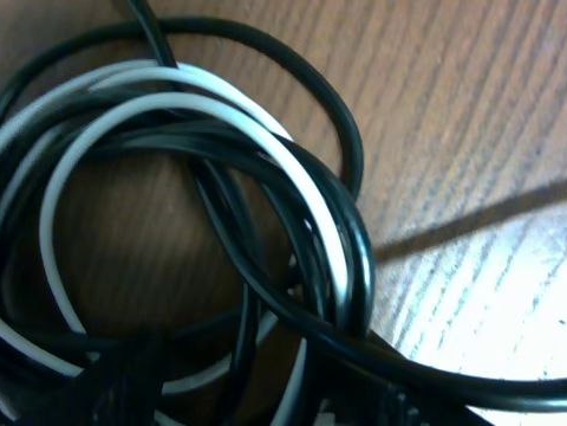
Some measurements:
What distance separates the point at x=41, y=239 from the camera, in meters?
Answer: 0.096 m.
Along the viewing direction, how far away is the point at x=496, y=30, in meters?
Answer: 0.098 m.
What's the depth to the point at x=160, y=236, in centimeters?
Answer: 10.2 cm.
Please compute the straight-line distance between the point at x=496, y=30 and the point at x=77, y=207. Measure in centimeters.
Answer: 11.9 cm.
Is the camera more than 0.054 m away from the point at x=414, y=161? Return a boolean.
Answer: True
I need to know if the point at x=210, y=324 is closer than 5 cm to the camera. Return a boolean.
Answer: False
